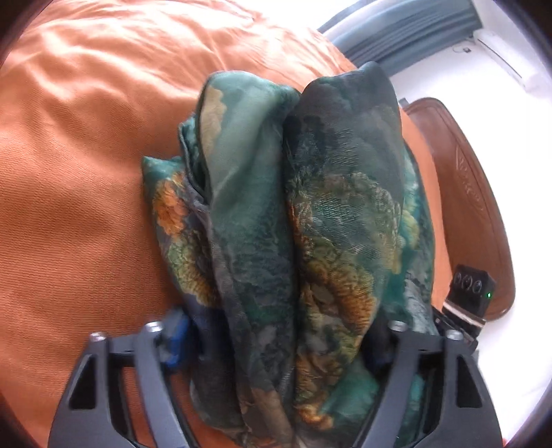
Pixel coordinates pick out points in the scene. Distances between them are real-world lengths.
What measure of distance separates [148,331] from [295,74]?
1.079ft

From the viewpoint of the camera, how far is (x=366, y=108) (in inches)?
2.91

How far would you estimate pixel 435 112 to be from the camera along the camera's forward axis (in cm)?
119.7

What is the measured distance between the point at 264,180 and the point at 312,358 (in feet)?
0.236

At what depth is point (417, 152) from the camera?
942 mm

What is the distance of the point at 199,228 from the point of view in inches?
3.29

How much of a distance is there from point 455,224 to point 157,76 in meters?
1.581

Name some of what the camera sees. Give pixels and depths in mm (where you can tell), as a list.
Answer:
- large green garment [304, 214]: 76 mm
- brown wooden footboard [473, 206]
- grey-blue curtain [407, 31]
- orange bedspread [86, 172]

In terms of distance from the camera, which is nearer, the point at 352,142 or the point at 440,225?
the point at 352,142

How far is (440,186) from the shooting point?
113.9 centimetres

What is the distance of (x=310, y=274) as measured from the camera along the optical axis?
0.075 m

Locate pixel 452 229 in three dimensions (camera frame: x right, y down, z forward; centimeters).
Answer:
(118.3, 0.8, 103.7)

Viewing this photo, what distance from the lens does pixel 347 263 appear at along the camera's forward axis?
2.73 inches

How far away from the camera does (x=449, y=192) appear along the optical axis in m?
1.084

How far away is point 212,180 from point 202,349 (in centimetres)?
6.9

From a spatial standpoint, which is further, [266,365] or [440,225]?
[440,225]

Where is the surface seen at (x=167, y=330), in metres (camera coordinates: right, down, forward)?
(-0.040, 0.038, 0.065)
